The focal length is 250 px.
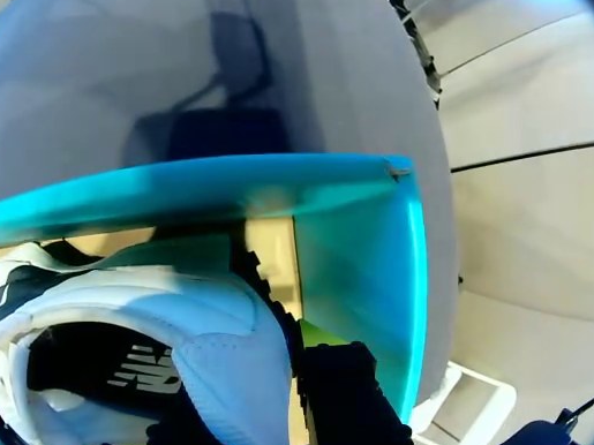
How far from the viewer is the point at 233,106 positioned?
199mm

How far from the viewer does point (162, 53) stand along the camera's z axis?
176mm

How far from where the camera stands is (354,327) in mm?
123

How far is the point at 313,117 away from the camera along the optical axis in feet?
0.731

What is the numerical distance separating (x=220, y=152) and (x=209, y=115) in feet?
0.124

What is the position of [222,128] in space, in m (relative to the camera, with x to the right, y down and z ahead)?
(-0.065, -0.083, 0.196)

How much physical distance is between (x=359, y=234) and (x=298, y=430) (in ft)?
0.815

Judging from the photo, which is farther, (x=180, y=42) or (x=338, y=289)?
(x=180, y=42)

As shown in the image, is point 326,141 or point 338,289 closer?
point 338,289

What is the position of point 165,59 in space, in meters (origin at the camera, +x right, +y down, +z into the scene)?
(-0.128, -0.166, 0.178)

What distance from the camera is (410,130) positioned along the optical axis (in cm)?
26.3

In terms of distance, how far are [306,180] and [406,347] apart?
7.6 cm

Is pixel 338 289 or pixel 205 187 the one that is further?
pixel 338 289

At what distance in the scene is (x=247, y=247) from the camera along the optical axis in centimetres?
19.5

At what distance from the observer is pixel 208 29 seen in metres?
0.191

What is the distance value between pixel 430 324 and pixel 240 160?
32.1 cm

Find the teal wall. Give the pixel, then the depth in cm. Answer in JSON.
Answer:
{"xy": [363, 256], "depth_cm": 11.0}

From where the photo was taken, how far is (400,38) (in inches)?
10.91
